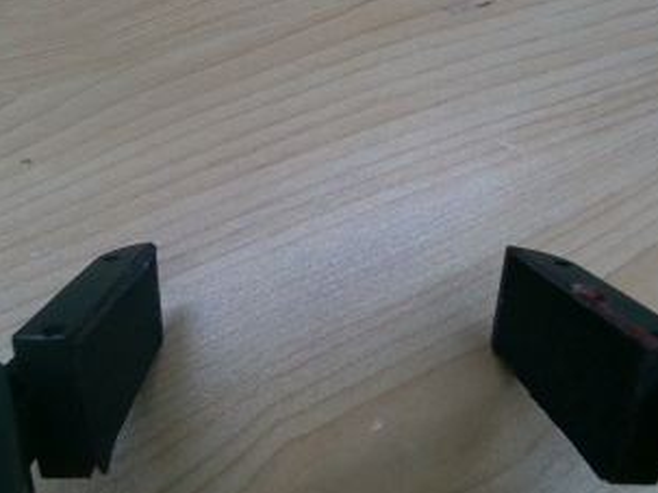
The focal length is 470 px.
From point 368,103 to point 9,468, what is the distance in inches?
4.94

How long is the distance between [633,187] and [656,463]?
8.8cm

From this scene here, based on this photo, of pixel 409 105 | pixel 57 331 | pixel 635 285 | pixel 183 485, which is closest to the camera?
pixel 57 331

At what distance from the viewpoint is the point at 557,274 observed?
0.267 ft

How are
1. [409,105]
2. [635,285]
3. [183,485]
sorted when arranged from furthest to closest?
1. [409,105]
2. [635,285]
3. [183,485]

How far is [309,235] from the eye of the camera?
11.8cm

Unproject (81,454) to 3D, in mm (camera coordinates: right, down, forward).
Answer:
(-35, 29, 62)

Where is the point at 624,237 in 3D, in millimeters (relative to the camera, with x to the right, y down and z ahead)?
(74, -2, 127)

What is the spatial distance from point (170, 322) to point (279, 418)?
0.106 ft

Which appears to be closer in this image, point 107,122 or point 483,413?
point 483,413

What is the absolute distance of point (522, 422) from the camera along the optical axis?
10.3 cm

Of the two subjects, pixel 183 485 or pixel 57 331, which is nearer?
pixel 57 331

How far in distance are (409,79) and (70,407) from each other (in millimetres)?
130

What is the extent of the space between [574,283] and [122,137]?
0.376 feet

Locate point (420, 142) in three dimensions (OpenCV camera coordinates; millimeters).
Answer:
(25, -30, 136)

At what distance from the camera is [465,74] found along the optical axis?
0.15 meters

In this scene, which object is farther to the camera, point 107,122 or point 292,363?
point 107,122

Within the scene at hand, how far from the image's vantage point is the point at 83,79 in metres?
0.14

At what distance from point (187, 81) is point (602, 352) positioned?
12.6cm

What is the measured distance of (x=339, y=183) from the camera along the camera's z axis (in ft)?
0.42

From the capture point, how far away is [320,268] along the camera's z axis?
0.12m

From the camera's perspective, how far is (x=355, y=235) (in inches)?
4.72

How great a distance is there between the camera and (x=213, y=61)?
0.476ft
